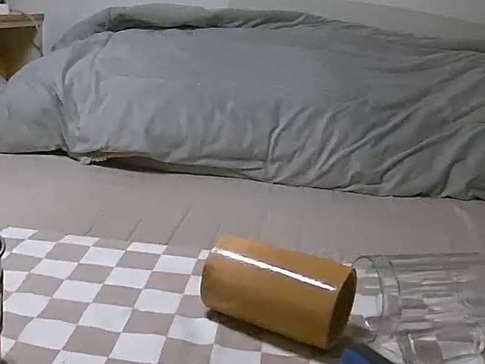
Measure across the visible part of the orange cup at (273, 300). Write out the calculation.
True size: about 6.9 cm
Opposite edges: (265, 331), (287, 249)
Size in the image = sqrt((287 - 265)^2 + (331 - 249)^2) = 85 px
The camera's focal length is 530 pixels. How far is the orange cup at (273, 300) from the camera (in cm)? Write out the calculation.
Depth = focal length * true size / size in the image = 530 * 6.9 / 85 = 43.0 cm
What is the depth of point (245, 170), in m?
1.109
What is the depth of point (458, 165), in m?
1.035
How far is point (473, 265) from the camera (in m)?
0.412
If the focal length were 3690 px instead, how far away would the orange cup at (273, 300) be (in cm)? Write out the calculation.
Depth = focal length * true size / size in the image = 3690 * 6.9 / 85 = 299.5 cm
